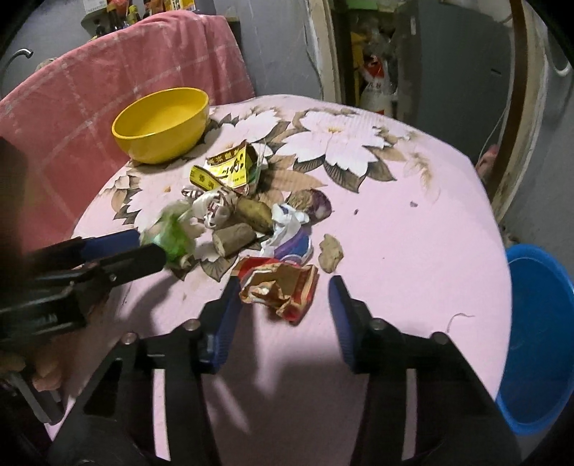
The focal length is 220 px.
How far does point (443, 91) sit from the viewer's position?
61.7cm

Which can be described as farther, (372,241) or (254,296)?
(372,241)

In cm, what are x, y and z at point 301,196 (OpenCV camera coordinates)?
(1.4, -2.4, 16.6)

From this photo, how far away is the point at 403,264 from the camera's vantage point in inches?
4.96

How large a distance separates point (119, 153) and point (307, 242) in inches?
12.63

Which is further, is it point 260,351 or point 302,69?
point 302,69

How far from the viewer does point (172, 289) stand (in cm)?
13.4

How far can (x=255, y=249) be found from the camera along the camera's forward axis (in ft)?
0.52

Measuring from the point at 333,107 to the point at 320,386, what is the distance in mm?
297

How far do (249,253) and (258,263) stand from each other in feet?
0.09

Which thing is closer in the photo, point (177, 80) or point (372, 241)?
point (372, 241)

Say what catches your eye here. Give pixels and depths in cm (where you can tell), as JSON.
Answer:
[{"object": "short cardboard tube", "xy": [234, 238], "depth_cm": 15.1}, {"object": "blue bucket", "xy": [538, 323]}, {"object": "pink flowered tablecloth", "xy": [412, 229], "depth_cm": 14.0}]

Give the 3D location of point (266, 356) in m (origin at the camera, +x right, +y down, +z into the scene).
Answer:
(-0.009, 0.069, 0.104)

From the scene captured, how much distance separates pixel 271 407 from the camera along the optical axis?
0.275 feet

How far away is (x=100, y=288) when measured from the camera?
0.269 feet

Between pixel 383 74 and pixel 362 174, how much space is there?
55.77 inches

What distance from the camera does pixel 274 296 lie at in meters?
0.09

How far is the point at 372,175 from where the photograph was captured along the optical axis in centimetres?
17.7
